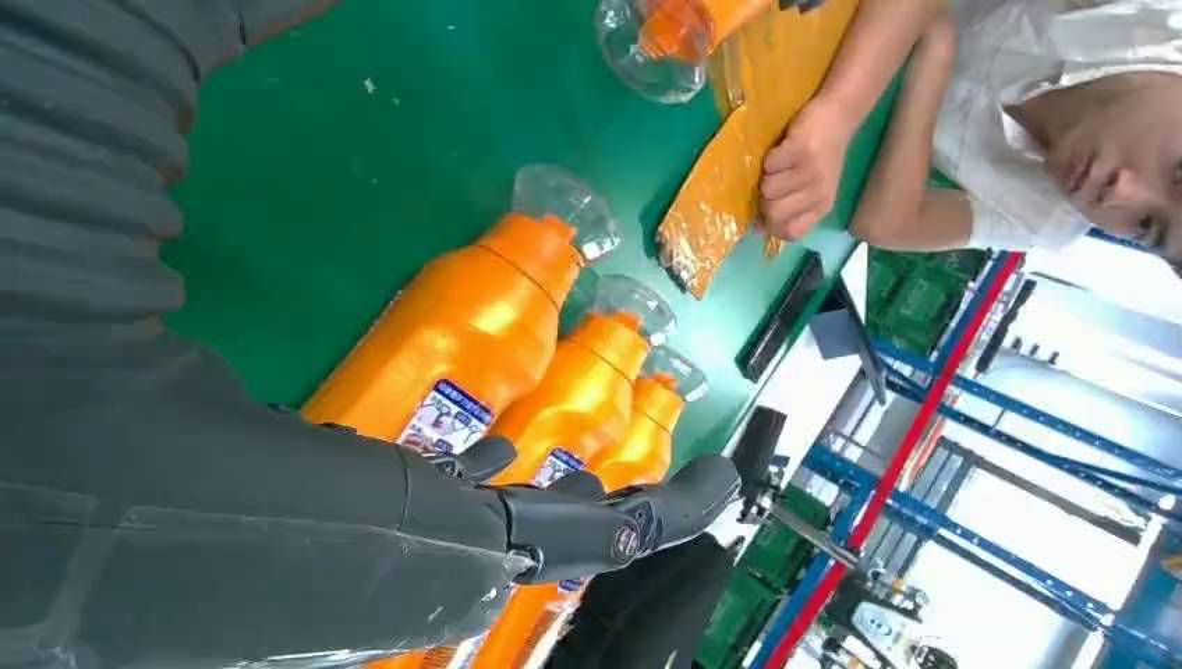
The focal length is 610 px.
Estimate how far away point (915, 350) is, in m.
2.710
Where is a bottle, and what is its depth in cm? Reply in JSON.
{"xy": [453, 354], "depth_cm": 26.5}
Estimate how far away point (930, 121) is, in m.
0.684
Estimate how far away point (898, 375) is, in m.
2.867
